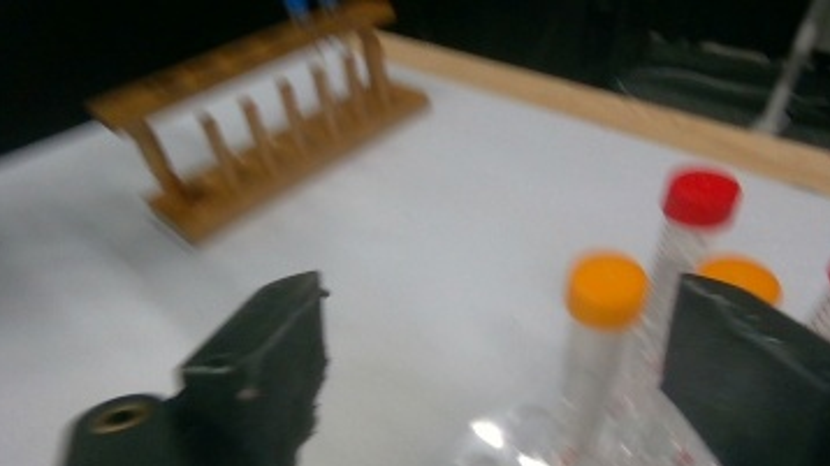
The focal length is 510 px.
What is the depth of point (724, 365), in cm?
8.0
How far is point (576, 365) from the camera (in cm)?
15.3
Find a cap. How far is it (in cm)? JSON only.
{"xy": [606, 281], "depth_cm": 13.2}
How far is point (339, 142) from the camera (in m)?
0.400
